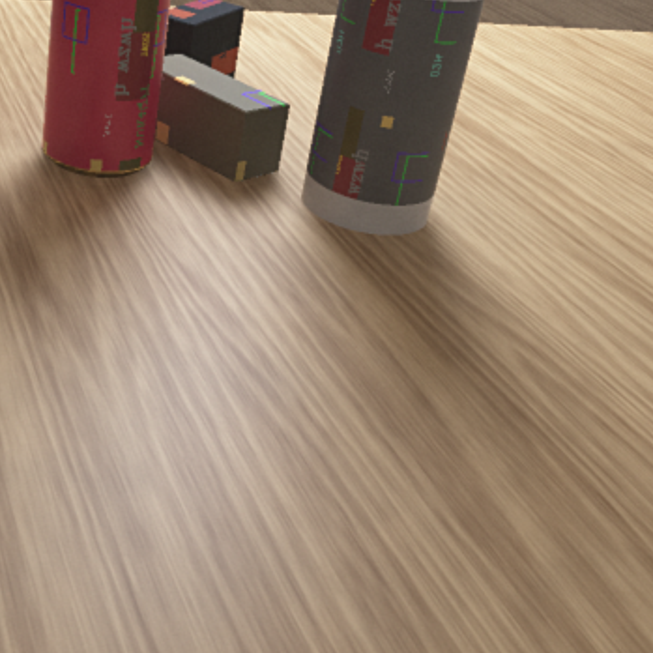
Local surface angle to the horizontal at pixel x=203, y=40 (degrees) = 90
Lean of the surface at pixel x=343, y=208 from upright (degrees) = 0
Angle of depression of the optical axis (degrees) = 29
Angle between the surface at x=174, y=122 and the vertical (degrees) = 0
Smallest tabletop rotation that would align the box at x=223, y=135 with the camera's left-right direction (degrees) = 42
